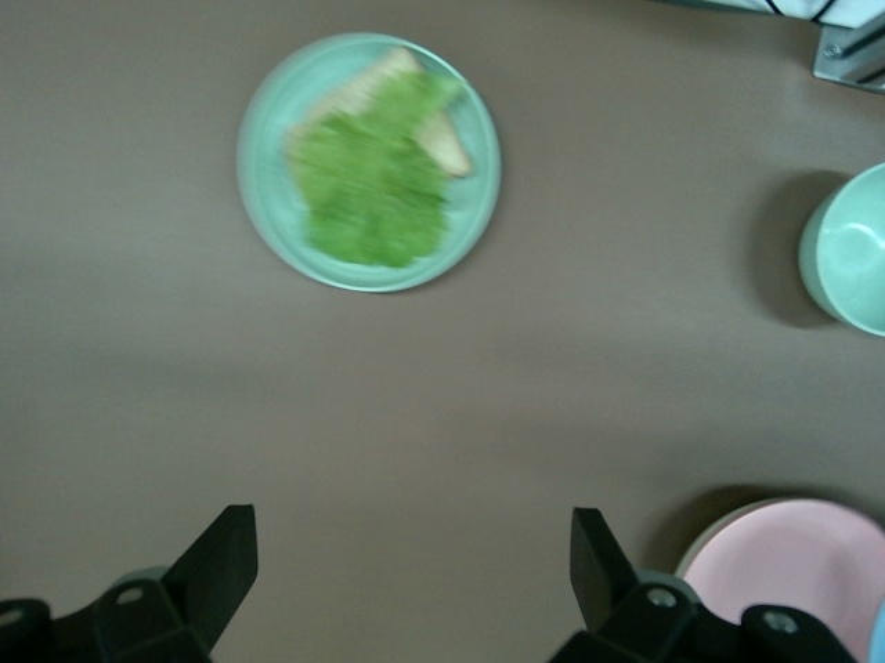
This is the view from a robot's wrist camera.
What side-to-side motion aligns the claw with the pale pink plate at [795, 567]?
30.7 centimeters right
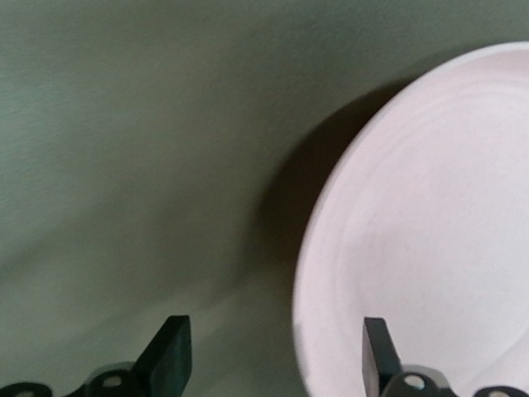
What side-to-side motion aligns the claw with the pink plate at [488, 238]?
10.2 centimeters right
